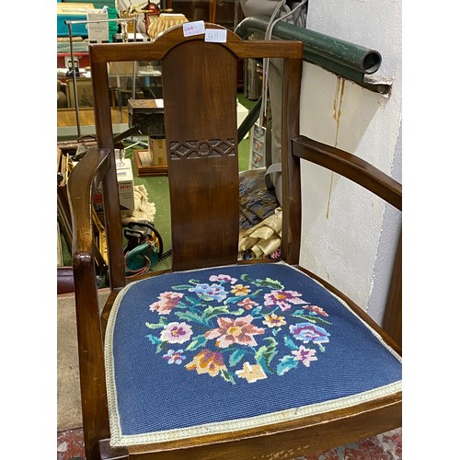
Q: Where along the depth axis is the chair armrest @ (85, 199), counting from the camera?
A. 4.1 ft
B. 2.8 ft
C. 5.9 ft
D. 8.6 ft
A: A. 4.1 ft
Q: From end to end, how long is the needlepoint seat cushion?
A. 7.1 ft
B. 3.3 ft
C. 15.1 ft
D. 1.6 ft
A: D. 1.6 ft
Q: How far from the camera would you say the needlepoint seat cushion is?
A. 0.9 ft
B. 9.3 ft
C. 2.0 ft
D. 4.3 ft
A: D. 4.3 ft
